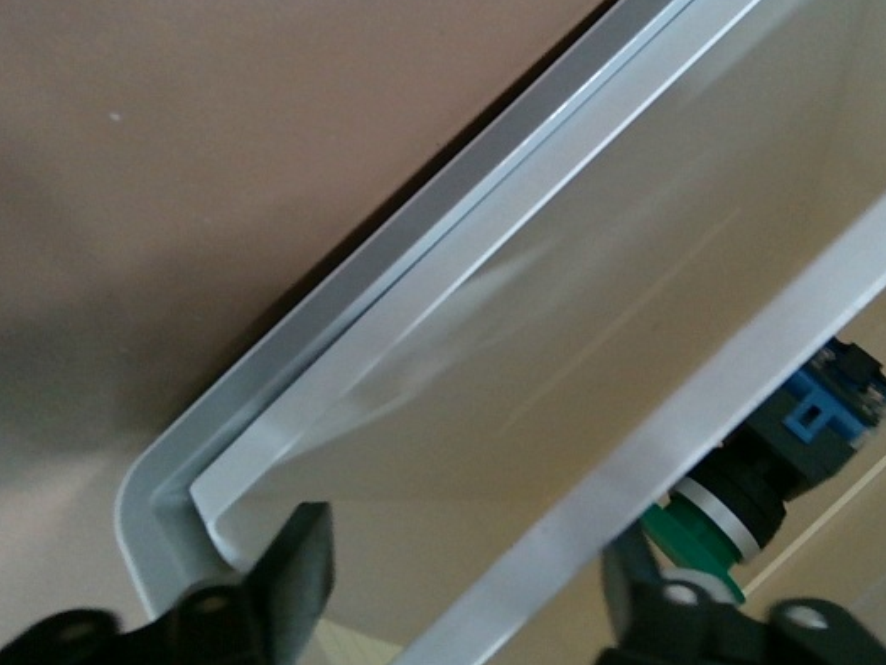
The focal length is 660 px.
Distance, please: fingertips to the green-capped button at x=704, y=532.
My estimate: 66 mm.
